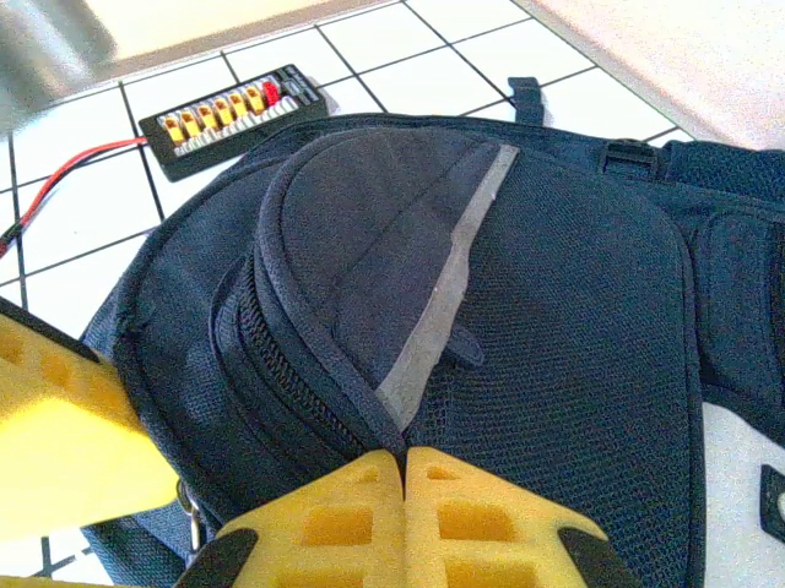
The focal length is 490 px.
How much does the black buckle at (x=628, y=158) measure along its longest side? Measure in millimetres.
34
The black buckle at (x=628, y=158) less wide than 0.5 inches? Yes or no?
No.
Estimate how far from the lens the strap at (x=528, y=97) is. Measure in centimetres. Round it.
41
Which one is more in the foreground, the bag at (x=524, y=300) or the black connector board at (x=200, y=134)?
bag
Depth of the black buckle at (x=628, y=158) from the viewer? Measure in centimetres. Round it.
32
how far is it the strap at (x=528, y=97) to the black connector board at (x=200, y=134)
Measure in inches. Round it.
11
